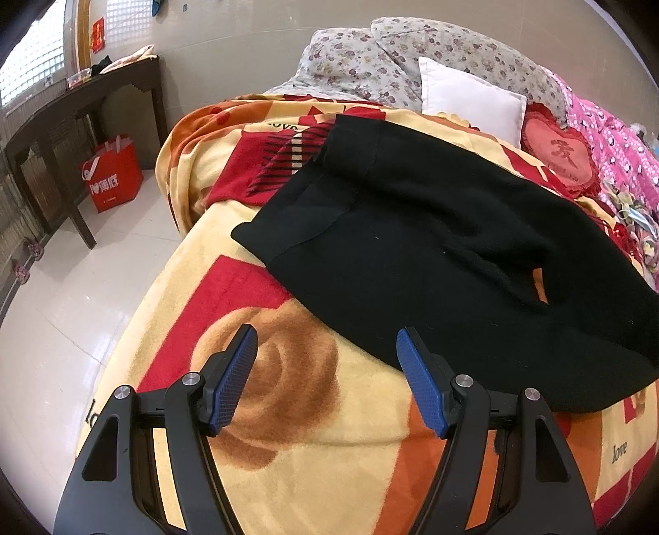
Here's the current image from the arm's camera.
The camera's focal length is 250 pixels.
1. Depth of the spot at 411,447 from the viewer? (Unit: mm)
approximately 127 mm
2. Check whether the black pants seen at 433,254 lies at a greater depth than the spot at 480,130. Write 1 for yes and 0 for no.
0
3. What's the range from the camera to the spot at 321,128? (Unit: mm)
approximately 274 mm
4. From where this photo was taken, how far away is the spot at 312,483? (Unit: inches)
approximately 4.4 in
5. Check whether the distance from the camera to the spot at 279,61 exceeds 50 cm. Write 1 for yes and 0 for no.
1
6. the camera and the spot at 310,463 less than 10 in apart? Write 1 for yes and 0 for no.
1
